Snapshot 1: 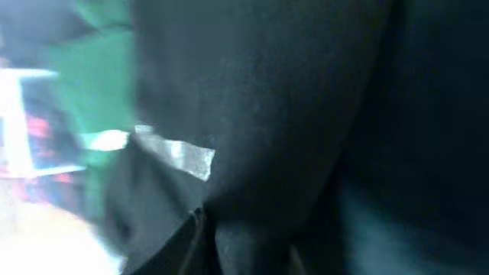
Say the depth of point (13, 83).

7.3 inches

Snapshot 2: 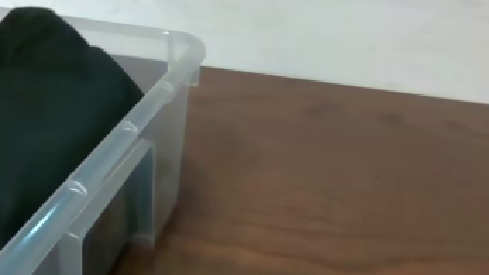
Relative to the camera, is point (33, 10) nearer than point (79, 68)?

no

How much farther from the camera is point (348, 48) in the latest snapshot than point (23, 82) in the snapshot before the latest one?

16.0 inches

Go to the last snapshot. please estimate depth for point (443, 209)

15.9 inches

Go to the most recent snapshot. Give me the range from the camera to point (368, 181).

17.1 inches

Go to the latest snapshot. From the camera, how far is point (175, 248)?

13.5 inches

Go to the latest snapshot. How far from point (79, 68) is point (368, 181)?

11.0 inches

